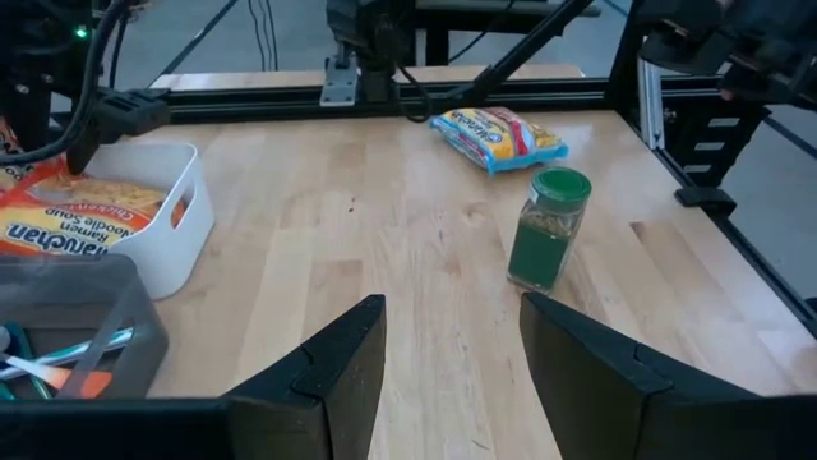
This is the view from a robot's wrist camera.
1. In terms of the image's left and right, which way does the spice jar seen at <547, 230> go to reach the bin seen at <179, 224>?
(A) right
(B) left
(B) left
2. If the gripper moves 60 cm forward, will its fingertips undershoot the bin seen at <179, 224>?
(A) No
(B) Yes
(A) No
